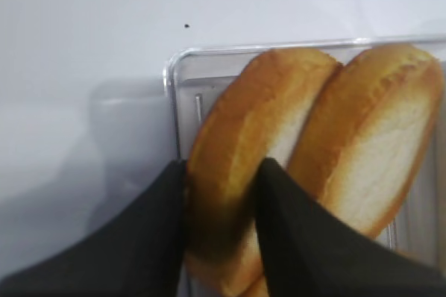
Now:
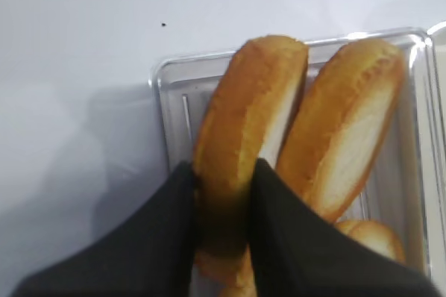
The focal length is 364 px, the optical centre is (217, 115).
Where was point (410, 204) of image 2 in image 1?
[443, 236]
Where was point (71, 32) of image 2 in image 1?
[81, 12]
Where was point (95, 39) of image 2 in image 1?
[106, 23]
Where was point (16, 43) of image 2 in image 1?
[16, 19]
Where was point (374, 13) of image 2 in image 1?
[417, 22]
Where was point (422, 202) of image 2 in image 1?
out of view
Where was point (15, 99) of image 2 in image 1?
[9, 82]
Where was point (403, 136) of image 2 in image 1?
[440, 161]
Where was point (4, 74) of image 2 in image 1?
[0, 53]
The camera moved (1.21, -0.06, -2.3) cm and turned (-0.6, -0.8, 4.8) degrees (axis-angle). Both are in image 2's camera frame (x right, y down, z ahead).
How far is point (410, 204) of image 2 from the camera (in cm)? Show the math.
Match in image 1: (443, 236)
Lens distortion: small
Without the rotation = (443, 236) rotated by (0.6, 0.8, -4.8) degrees = (459, 213)
Disparity in x = 459 - 410 = 49 px
Pixels from centre = 459 - 217 = 242 px
Depth = (focal length * move right - pixels from centre * move ahead) / disparity = (364 * 1.21 - 242 * (-2.3)) / 49 = (440.44 - (-556.6)) / 49 = 997.04 / 49 = 20.3 cm
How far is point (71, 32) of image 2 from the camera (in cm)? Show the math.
Match in image 1: (81, 12)
Lens distortion: small
Without the rotation = (81, 12) rotated by (0.6, 0.8, -4.8) degrees = (78, 20)
Disparity in y = 20 - 32 = -12 px
Pixels from centre = 20 - 115 = -95 px
Depth = (focal length * move down - pixels from centre * move ahead) / disparity = (364 * (-0.06) - (-95) * (-2.3)) / (-12) = (-21.84 - 218.5) / (-12) = -240.34 / (-12) = 20.0 cm
